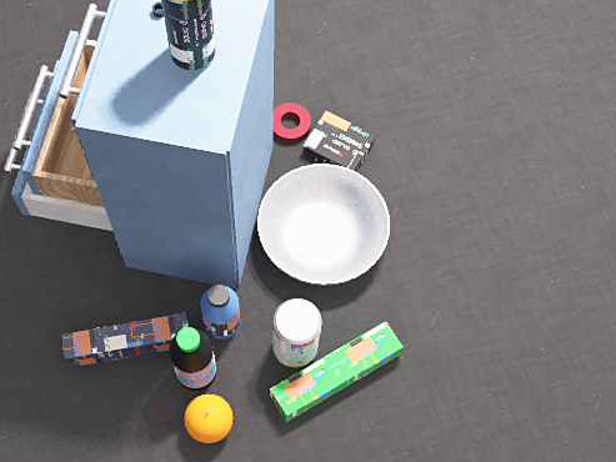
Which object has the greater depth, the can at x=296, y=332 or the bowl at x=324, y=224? From the camera's viewpoint, the farther of the can at x=296, y=332 and the bowl at x=324, y=224 is the bowl.
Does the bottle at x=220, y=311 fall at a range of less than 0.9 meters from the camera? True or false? false
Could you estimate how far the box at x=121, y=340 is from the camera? In camera coordinates, the box at x=121, y=340 has a depth of 1.34 meters.
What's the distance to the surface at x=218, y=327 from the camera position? Seen from the camera, the surface at x=218, y=327 lies at a depth of 1.35 meters.
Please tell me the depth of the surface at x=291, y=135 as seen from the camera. The range from the camera to the surface at x=291, y=135 is 1.52 meters.
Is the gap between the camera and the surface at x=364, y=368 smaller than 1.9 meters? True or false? true
